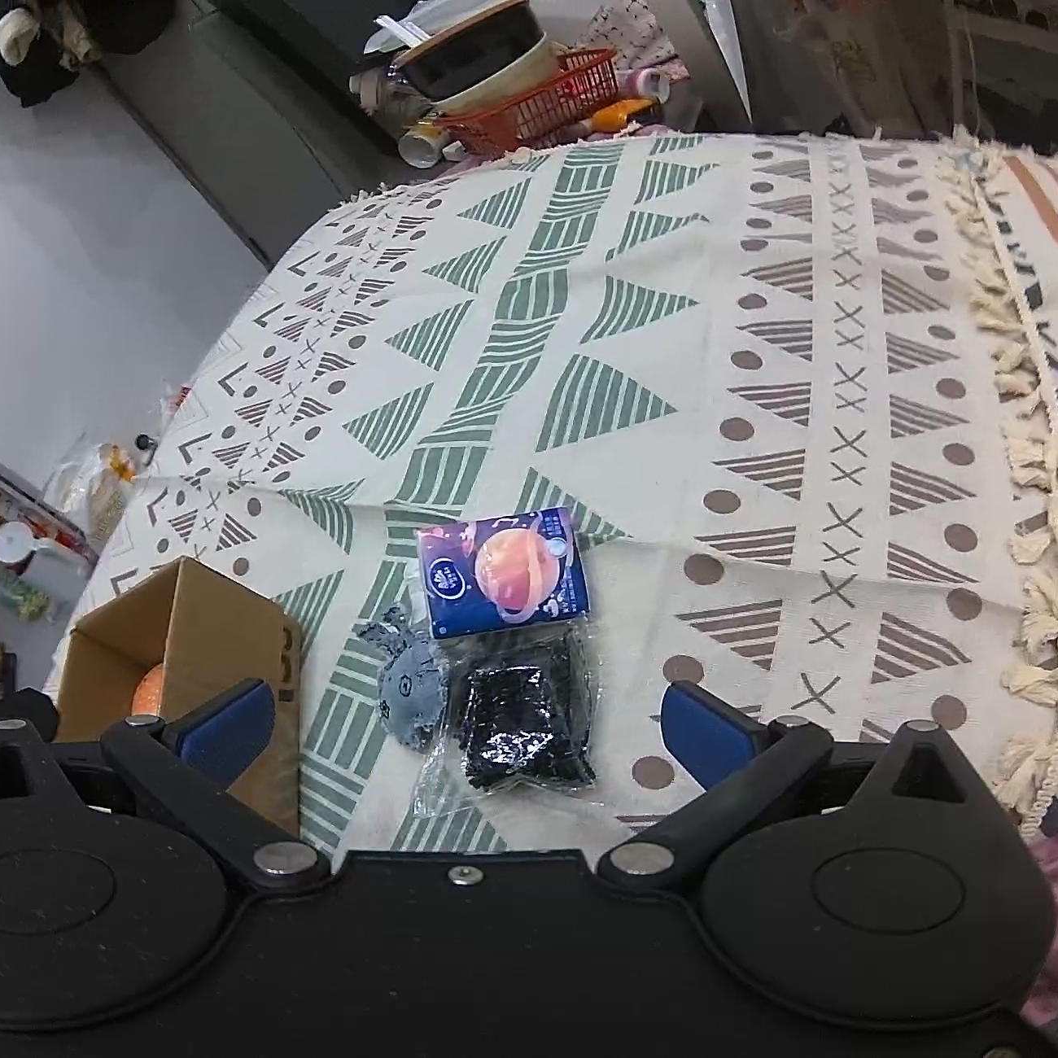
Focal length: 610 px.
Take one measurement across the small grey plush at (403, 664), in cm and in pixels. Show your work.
Physical size ~ 7.0 cm
Opposite edges: (388, 610), (426, 749)
Size in pixels = sqrt((426 - 388)**2 + (749 - 610)**2) = 144 px
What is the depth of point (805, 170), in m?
0.34
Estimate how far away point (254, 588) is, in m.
0.41
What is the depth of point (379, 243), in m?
0.56
